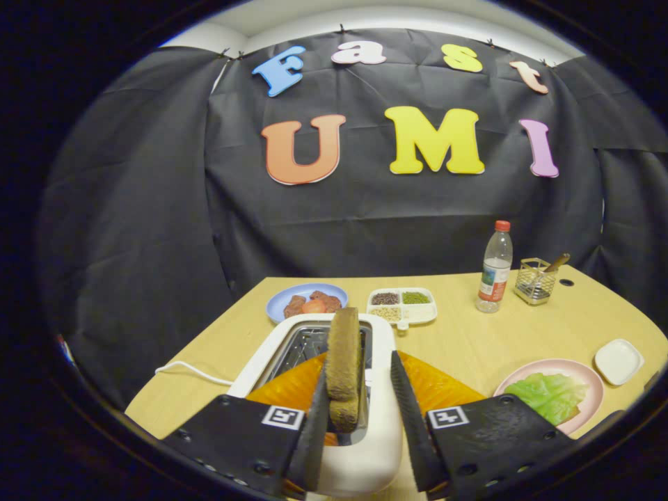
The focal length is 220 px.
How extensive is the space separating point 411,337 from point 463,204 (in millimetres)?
583

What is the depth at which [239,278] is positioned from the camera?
87.3 cm

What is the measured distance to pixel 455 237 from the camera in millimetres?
727

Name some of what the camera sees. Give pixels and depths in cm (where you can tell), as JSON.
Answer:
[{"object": "pink plate", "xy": [591, 379]}, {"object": "toaster", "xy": [351, 445]}, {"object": "bottle", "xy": [494, 268], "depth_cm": 37.8}, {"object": "bread slice", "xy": [343, 364]}]

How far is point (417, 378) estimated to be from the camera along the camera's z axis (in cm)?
9.6

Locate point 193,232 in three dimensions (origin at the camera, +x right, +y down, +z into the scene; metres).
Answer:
(-0.536, -0.080, 0.721)

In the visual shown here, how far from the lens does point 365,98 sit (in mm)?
646

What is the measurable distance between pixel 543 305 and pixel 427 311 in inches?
12.77

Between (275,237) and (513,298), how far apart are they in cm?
80.9

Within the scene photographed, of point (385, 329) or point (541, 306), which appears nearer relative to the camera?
point (385, 329)

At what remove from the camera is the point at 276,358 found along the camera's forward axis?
0.165 m

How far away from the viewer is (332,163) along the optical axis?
736 mm

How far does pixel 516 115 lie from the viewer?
1.681ft

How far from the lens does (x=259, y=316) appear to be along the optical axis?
21.08 inches

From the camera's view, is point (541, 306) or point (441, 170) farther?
point (441, 170)

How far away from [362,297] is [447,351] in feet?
0.998

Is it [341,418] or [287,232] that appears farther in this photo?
[287,232]

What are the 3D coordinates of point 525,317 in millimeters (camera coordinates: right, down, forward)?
(420, 177, 343)
